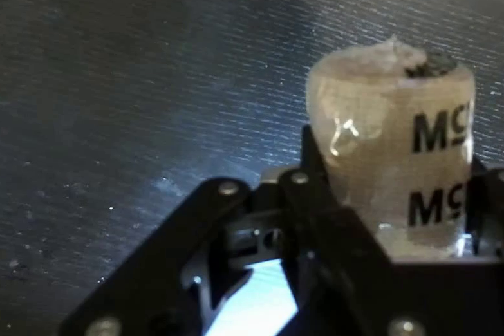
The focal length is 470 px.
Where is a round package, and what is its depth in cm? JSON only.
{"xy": [383, 118], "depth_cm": 13.0}
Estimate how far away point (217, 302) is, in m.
0.112
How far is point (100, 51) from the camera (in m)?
0.262
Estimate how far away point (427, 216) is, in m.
0.138
